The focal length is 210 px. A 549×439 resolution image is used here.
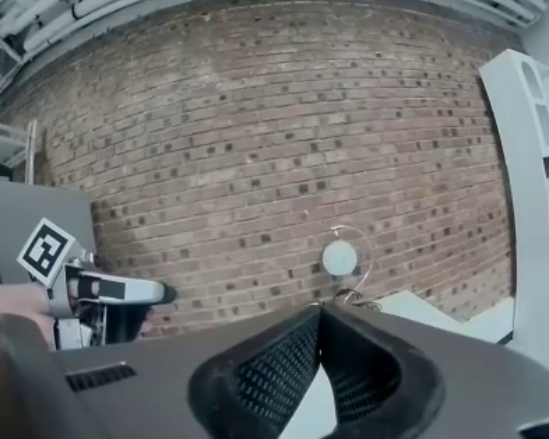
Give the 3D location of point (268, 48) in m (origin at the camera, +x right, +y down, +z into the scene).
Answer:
(-0.067, -0.843, 0.873)

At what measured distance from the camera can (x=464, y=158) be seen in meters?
0.834

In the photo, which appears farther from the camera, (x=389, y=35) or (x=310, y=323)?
(x=389, y=35)

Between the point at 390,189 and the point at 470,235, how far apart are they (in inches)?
22.88

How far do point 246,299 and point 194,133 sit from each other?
0.771 m

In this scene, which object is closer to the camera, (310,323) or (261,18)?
(310,323)

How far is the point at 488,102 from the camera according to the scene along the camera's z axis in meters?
0.795

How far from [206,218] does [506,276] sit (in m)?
1.800

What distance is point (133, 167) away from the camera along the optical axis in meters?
0.938

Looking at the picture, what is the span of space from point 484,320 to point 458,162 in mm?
994

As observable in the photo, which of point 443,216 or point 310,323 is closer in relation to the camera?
point 310,323

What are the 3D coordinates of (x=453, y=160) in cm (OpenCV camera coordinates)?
(94.1, -30.9, 84.1)

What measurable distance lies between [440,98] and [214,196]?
1300mm

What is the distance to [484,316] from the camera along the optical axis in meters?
0.852

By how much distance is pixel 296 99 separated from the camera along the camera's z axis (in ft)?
2.883

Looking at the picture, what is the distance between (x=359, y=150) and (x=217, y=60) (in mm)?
829

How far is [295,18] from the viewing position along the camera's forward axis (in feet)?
2.805

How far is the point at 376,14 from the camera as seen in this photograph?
2.691 feet

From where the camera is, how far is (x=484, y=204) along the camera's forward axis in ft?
2.750

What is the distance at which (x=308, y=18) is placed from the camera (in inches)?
33.49

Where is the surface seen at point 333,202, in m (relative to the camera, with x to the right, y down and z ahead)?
(0.253, -0.075, 0.893)
